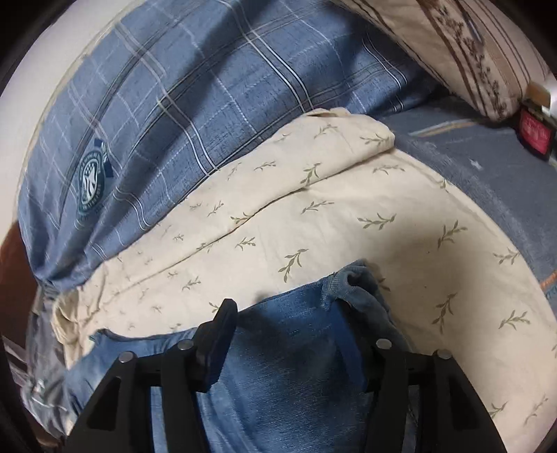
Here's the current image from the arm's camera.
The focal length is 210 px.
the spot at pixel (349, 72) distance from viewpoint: 21.4 centimetres
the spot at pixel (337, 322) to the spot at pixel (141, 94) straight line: 39.1 centimetres
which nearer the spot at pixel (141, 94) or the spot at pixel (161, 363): the spot at pixel (161, 363)
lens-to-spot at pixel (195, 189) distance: 27.9 centimetres
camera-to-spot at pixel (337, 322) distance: 9.8 centimetres
